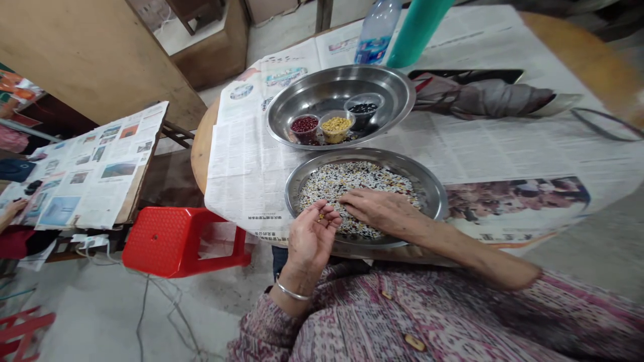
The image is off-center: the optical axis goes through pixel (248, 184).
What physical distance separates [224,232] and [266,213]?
2.378ft

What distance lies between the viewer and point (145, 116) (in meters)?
0.96

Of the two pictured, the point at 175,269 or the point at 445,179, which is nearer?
the point at 445,179

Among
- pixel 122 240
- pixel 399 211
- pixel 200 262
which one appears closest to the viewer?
pixel 399 211

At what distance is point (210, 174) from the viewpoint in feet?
1.63

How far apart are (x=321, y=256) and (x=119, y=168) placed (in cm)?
103.3

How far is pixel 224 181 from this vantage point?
467 mm

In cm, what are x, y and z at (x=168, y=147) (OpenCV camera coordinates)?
(-78.8, -48.7, 158.7)

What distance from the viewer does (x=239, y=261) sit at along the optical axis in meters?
0.78

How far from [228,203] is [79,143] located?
1.53 m

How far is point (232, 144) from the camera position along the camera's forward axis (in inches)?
20.00

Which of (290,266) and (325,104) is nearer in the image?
(290,266)

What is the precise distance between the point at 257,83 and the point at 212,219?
66.5 cm

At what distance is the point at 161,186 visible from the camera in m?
1.40

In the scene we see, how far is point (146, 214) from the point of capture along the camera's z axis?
0.67 meters

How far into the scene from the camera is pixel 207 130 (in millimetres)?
585

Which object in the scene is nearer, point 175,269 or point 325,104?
point 325,104

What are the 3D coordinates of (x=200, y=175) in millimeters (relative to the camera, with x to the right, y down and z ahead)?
(-153, -41, 517)

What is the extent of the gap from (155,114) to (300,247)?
3.715 ft

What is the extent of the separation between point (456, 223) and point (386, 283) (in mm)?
181

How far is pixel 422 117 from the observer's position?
0.33 m

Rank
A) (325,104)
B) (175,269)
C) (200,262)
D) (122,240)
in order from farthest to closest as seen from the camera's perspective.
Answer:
(122,240) > (200,262) > (175,269) > (325,104)

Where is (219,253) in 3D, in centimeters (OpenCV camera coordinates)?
(-17.7, 54.8, 97.0)
